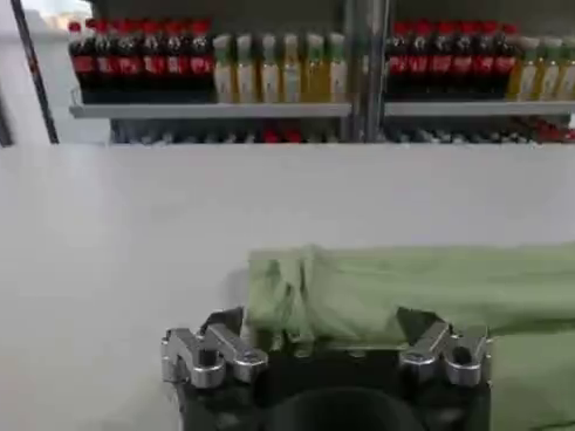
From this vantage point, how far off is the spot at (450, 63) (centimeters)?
121.8 centimeters
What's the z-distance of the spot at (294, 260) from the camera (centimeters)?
27.6 centimeters
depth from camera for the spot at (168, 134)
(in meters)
1.413 meters
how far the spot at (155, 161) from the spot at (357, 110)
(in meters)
0.823 meters
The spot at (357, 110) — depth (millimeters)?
1197 millimeters
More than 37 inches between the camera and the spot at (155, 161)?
Nope
